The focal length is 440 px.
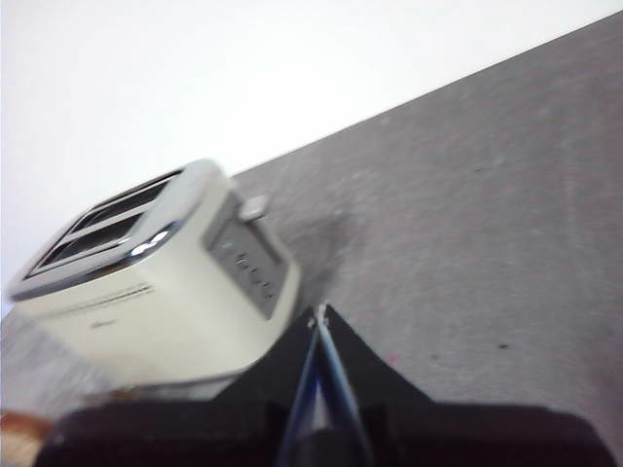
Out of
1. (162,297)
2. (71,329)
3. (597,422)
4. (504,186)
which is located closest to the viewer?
(597,422)

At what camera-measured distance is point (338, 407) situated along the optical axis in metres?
0.094

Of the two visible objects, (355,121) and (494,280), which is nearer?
(494,280)

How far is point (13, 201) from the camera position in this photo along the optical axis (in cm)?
102.8

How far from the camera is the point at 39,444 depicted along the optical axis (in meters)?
0.350

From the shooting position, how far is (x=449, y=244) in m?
0.442

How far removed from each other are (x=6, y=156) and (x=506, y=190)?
3.307 feet

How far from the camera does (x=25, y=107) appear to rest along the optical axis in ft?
2.856

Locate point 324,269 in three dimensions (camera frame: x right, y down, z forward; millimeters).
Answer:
(6, 45, 516)

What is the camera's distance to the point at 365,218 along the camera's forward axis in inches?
21.83

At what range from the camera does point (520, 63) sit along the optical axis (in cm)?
65.9

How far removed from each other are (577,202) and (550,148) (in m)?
0.102

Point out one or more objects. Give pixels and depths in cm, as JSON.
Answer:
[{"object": "toaster", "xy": [157, 282], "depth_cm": 35.7}]

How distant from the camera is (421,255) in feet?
1.480

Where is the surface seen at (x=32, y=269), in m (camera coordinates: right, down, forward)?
(-0.288, 0.037, 0.443)

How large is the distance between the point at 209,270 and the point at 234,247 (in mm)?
36

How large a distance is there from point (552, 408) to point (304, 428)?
0.825 ft

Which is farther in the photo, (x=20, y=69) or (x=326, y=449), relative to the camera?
(x=20, y=69)
